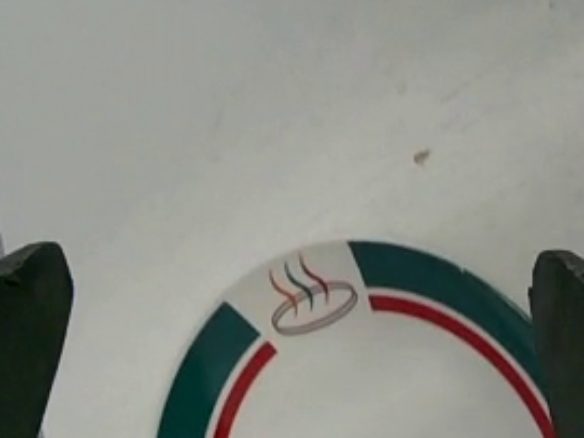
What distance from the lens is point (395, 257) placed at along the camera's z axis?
0.292 metres

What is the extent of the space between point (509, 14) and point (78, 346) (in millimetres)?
265

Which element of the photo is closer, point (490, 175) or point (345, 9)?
point (490, 175)

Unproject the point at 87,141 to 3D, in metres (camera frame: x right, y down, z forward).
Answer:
(-0.106, -0.041, 0.442)

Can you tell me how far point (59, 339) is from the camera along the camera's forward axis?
15.1cm

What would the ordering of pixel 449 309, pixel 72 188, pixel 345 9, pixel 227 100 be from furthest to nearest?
pixel 72 188, pixel 227 100, pixel 345 9, pixel 449 309

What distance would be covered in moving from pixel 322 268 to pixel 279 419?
0.066 metres

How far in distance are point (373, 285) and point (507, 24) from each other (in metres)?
0.105

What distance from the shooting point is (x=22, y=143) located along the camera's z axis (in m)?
0.480

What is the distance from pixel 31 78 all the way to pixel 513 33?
11.54 inches

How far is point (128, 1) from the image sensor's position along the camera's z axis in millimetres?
433

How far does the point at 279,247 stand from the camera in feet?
1.159

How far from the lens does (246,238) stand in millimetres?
365

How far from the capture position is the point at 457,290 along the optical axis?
28.1 cm

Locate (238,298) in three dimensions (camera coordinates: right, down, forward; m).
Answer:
(-0.021, 0.031, 0.336)

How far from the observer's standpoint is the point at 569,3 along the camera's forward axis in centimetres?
28.2

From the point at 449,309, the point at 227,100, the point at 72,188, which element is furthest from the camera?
the point at 72,188

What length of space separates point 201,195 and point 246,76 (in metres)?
0.057

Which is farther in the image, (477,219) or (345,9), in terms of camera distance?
(345,9)

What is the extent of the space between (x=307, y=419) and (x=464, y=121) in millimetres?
128

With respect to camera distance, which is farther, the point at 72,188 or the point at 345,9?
the point at 72,188

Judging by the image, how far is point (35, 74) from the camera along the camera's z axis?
1.573 ft

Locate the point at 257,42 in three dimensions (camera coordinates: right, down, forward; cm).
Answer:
(-1.5, -7.8, 37.2)
